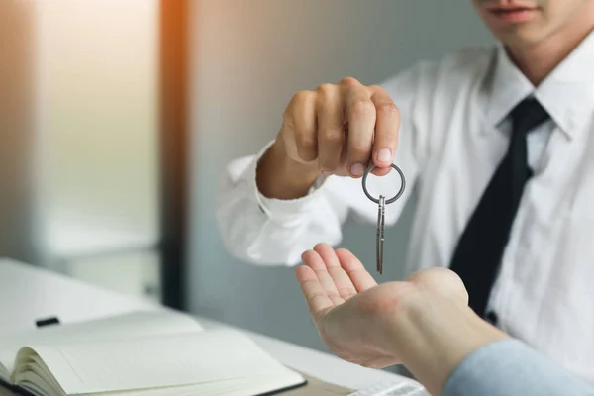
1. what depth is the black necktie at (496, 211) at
124.7 centimeters.
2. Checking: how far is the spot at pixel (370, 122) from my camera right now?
91.8 centimeters.
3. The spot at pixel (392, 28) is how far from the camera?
164.4 centimeters.
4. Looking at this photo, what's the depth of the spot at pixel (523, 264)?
123.1 centimeters.
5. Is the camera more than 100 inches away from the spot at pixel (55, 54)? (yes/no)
No.
